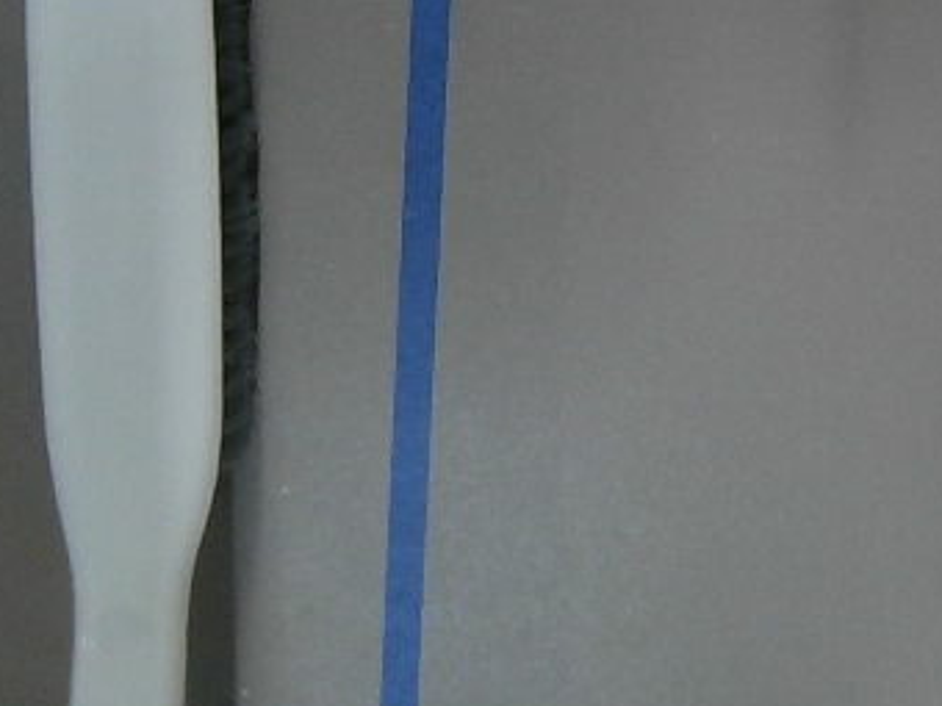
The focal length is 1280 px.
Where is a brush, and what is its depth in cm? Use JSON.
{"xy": [123, 328], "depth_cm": 28.9}
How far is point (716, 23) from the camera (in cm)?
33.3
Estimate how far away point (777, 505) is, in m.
0.347
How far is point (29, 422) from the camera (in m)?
0.327
